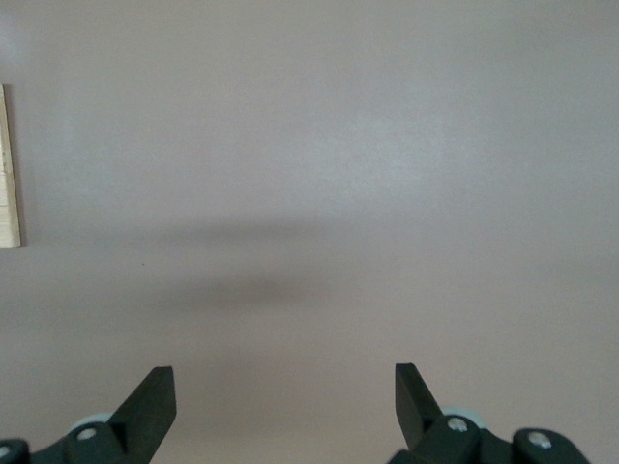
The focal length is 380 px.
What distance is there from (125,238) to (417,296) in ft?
1.469

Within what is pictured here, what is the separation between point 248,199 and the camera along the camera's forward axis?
549 millimetres

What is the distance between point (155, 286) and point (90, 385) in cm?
19.9

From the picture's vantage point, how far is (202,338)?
1.896 ft

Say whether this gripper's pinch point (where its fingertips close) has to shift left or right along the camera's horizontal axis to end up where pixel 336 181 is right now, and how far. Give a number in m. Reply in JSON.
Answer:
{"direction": "right", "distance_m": 0.046}

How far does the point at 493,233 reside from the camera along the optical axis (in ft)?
1.789

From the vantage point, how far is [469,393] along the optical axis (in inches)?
22.72

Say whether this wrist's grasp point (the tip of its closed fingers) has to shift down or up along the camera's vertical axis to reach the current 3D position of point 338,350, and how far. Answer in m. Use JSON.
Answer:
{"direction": "down", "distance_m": 0.120}

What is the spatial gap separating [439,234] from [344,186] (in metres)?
0.156

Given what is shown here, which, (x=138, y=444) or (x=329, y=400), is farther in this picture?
(x=329, y=400)

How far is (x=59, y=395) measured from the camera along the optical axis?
1.952 feet

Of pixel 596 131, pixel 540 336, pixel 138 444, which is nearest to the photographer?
pixel 138 444

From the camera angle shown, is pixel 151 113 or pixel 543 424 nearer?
pixel 151 113

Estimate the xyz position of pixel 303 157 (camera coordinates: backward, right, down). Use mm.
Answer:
(-539, -13, -110)

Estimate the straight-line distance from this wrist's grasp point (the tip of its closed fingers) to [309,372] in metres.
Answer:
0.444

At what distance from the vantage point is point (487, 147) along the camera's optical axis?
530mm

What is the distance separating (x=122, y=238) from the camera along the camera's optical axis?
0.562 meters

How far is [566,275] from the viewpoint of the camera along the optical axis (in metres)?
0.550

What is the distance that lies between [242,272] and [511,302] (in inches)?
15.98

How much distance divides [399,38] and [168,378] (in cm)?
52.5

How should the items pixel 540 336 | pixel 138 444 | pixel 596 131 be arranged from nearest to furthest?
pixel 138 444, pixel 596 131, pixel 540 336

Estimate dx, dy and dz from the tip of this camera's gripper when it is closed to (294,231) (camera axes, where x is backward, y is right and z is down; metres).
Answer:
(-0.390, -0.015, -0.063)

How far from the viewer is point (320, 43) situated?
519 millimetres

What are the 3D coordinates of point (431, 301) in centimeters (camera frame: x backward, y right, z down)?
(-56.1, 18.0, 10.1)

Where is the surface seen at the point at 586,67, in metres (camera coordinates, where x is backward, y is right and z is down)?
(-0.513, 0.380, -0.230)

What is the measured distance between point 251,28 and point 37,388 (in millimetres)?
647
